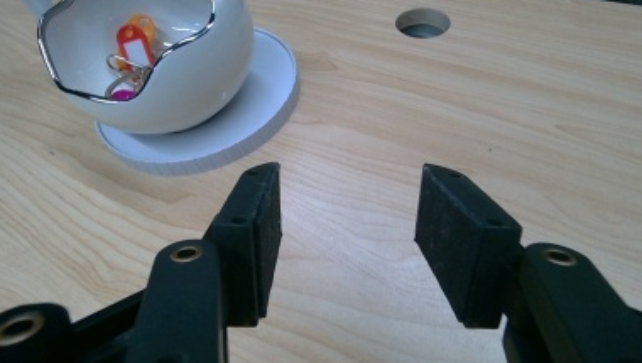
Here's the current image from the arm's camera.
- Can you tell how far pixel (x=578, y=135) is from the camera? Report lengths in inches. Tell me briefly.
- Depth: 9.8 inches.
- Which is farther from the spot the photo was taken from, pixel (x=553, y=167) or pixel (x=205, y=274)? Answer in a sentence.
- I'd go with pixel (x=553, y=167).
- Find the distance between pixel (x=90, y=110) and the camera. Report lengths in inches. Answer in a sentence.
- It's 8.8 inches away.
